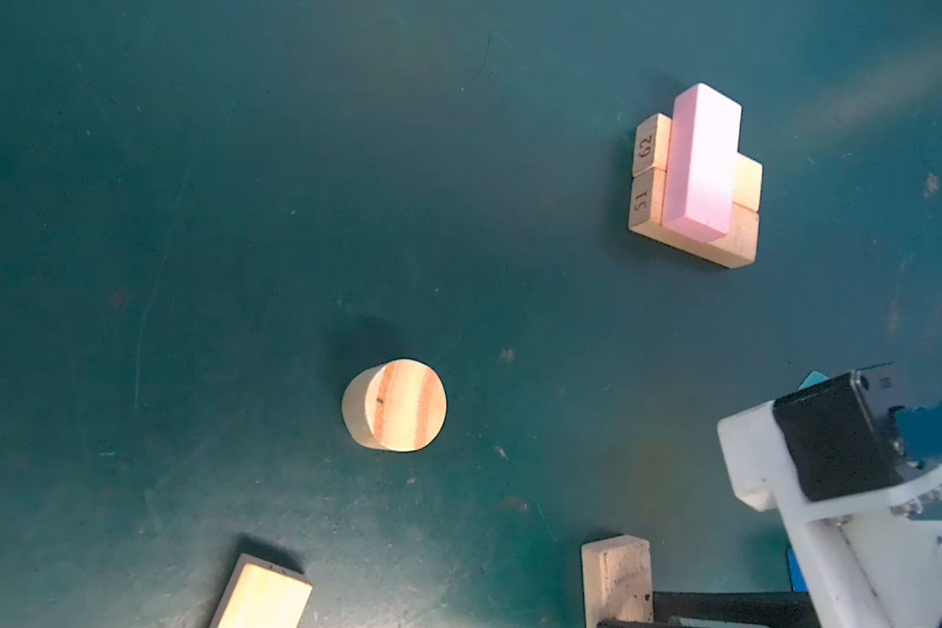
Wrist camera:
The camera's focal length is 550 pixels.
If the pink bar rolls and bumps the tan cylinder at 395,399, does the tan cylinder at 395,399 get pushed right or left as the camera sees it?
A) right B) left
B)
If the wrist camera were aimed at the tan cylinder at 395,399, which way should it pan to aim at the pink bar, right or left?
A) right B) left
A)
